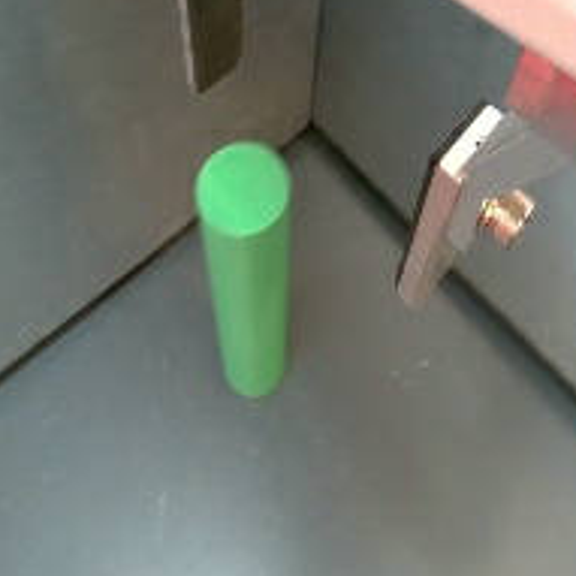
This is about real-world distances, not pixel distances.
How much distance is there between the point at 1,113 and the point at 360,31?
0.204m

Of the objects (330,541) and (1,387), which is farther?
(1,387)

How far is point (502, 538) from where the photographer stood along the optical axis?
0.214 metres

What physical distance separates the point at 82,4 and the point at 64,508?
0.603 feet

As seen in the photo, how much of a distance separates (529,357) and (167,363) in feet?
0.618

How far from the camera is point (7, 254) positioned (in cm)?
22.7

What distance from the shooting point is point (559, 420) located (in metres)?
0.237

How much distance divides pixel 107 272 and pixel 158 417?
6.7 centimetres

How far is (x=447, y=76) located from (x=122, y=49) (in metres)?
0.178

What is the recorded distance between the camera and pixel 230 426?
0.232 metres

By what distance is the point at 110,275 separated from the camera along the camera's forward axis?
253mm

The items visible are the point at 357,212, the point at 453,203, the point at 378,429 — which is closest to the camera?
the point at 453,203

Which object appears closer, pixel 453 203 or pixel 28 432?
pixel 453 203

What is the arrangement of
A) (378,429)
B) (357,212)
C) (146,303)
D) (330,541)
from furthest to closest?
1. (357,212)
2. (146,303)
3. (378,429)
4. (330,541)

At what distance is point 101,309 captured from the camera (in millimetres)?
257

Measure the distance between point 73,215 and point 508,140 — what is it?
0.698 feet

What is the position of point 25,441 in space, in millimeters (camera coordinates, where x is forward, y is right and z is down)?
(226, -127, 56)

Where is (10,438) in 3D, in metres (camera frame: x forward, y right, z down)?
(0.226, -0.134, 0.055)

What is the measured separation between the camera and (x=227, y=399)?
23.7 cm

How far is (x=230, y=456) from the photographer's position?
0.742 ft

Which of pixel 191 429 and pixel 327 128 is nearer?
pixel 191 429

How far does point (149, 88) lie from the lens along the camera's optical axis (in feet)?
0.827

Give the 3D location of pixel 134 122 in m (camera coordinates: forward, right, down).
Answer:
(0.250, -0.083, -0.068)
